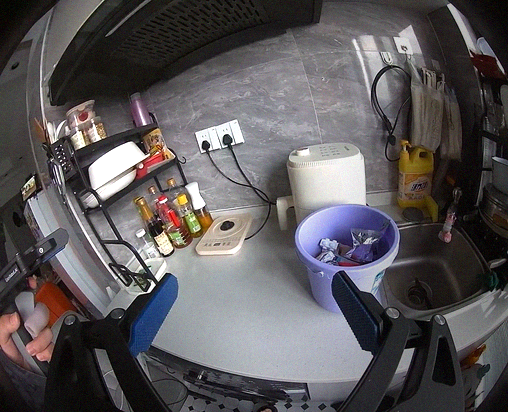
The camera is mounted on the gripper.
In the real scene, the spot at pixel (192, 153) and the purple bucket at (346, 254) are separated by 25 in, point to point.
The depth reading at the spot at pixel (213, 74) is 21 in.
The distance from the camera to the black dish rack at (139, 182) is 21 in.
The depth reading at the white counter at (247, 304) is 17 in.
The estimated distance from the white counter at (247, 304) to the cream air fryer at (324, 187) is 13 in.
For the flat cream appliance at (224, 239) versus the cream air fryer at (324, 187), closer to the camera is the cream air fryer.
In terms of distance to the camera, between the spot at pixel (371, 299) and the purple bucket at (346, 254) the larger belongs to the purple bucket at (346, 254).
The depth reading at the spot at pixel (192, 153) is 28 in.
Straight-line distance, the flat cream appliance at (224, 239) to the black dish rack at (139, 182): 13 in.
